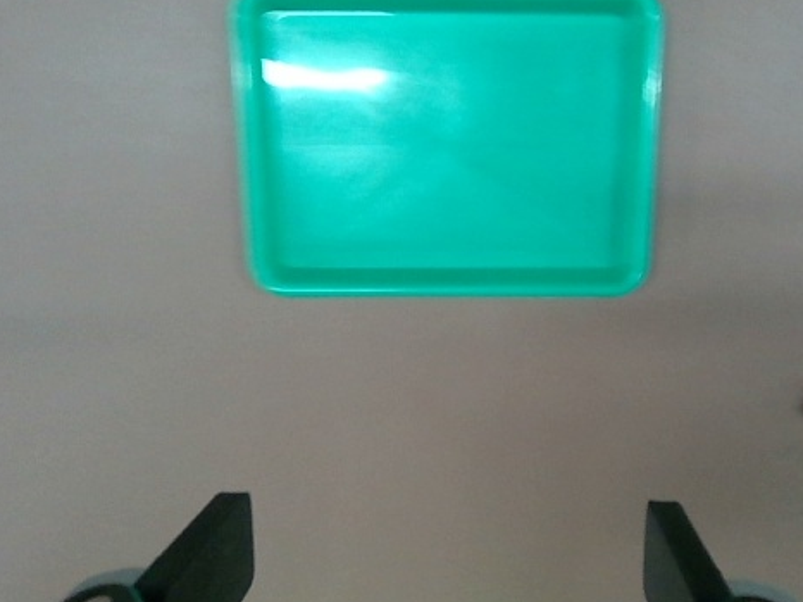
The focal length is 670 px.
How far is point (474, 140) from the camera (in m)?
0.57
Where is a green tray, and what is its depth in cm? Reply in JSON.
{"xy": [448, 137], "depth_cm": 56.6}
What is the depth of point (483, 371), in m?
0.62
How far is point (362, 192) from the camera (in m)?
0.57
